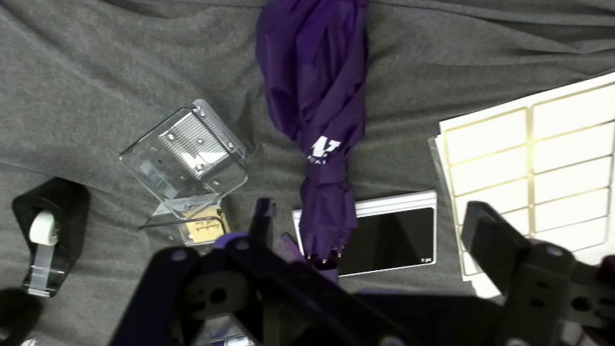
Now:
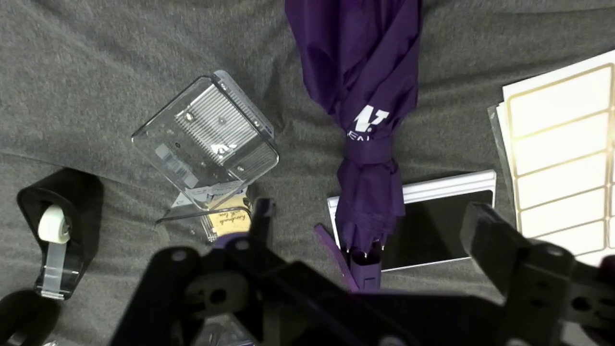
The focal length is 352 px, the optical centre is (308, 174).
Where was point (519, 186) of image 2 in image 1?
[457, 205]
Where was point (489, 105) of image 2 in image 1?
[429, 137]
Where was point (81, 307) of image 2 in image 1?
[62, 306]
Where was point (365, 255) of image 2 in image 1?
[323, 262]
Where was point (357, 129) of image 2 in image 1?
[314, 154]
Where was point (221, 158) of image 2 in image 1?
[198, 173]
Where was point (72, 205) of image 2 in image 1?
[62, 212]
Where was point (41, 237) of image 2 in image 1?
[32, 239]
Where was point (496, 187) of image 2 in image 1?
[437, 205]
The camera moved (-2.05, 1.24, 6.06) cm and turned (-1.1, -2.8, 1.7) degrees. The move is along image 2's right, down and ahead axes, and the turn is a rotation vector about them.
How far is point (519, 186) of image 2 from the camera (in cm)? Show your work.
In image 1: (457, 205)
Lens distortion: small
With the camera's turn undone = (457, 205) rotated by (1.1, 2.8, -1.7) degrees = (478, 194)
Disparity in x = 478 - 519 = -41 px
Pixels from centre = 478 - 308 = 170 px
Depth = (focal length * move right - pixels from centre * move ahead) / disparity = (352 * (-2.05) - 170 * 6.06) / (-41) = (-721.6 - 1030.2) / (-41) = -1751.8 / (-41) = 42.7 cm
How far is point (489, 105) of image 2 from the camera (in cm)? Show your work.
In image 1: (429, 137)
Lens distortion: small
With the camera's turn undone = (429, 137) rotated by (1.1, 2.8, -1.7) degrees = (448, 126)
Disparity in x = 448 - 489 = -41 px
Pixels from centre = 448 - 308 = 140 px
Depth = (focal length * move right - pixels from centre * move ahead) / disparity = (352 * (-2.05) - 140 * 6.06) / (-41) = (-721.6 - 848.4) / (-41) = -1570 / (-41) = 38.3 cm
